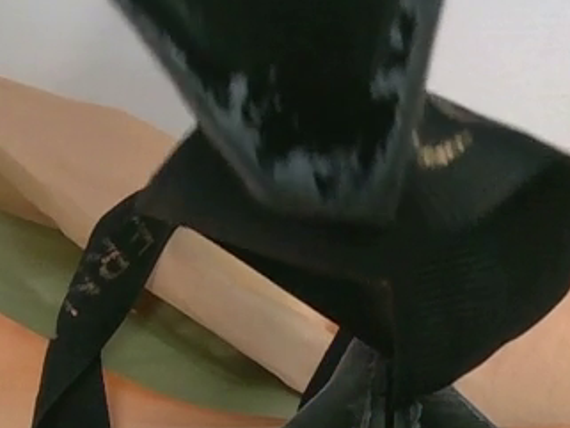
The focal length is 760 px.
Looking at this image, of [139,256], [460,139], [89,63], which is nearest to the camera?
[460,139]

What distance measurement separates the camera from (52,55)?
380 millimetres

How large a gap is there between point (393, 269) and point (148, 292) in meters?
0.152

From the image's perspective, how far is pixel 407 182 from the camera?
8.1cm

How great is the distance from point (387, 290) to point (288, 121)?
25mm

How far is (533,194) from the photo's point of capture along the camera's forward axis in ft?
0.271

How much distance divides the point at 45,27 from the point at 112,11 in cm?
4.2

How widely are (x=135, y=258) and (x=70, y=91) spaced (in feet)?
0.631

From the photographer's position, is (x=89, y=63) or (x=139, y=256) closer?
(x=139, y=256)

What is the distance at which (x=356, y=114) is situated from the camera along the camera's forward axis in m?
0.065

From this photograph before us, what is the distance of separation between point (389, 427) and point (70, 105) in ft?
0.649

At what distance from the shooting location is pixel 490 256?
85 millimetres

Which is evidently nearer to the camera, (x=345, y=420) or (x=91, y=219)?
(x=345, y=420)

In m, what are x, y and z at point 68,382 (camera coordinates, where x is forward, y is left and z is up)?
(0.200, 0.054, -0.043)

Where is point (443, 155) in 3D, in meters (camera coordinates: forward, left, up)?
(0.082, -0.017, 0.006)

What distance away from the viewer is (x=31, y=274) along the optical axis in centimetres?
22.4

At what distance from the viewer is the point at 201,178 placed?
0.093 meters

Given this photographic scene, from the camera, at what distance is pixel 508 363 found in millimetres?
170

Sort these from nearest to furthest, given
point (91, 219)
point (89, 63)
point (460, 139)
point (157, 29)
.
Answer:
point (157, 29), point (460, 139), point (91, 219), point (89, 63)

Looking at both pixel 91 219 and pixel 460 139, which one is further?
pixel 91 219

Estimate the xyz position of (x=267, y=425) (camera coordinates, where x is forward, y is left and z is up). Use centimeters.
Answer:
(18.9, 0.4, -5.2)

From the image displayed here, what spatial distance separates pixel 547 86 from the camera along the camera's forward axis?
0.791 feet
